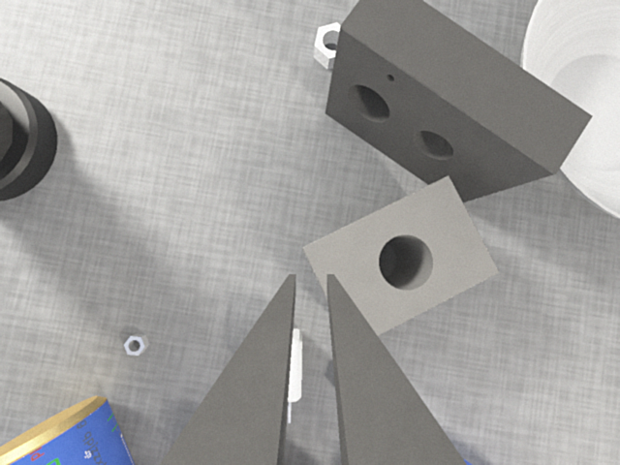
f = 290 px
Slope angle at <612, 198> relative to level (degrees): 38°
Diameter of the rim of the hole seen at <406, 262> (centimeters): 3 cm
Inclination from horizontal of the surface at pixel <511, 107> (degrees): 0°
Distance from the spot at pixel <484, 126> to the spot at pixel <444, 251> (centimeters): 7 cm
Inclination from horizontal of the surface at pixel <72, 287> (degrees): 0°
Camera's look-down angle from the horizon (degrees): 85°
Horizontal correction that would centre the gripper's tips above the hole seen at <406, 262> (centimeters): 5 cm
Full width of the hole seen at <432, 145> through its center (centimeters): 3 cm
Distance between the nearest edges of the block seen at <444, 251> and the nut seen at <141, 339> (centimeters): 13 cm
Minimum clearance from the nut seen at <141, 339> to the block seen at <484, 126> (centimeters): 22 cm
